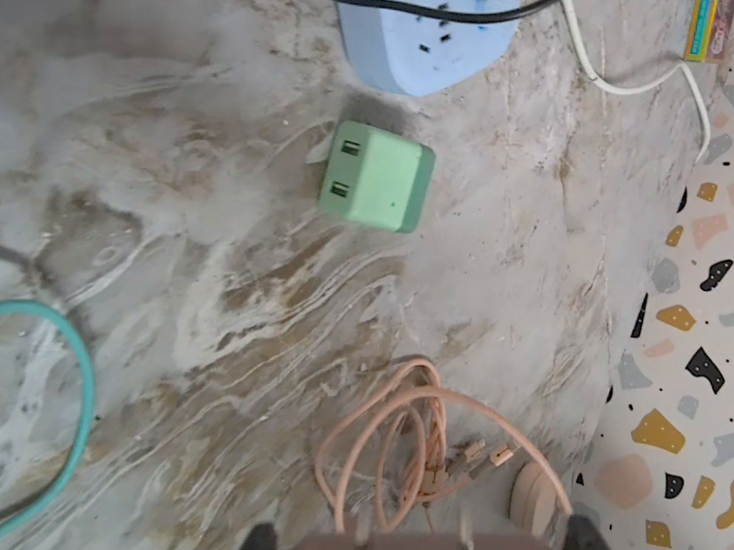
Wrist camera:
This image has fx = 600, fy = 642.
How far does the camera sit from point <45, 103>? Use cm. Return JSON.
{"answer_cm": 19.1}
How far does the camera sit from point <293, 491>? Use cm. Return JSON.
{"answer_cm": 32.9}
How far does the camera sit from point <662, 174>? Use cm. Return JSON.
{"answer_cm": 57.0}
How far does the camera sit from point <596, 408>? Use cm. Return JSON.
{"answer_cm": 62.0}
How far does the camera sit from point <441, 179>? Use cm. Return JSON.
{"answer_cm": 33.5}
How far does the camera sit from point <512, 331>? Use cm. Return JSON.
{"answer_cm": 44.6}
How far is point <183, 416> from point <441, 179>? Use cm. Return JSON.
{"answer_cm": 17.2}
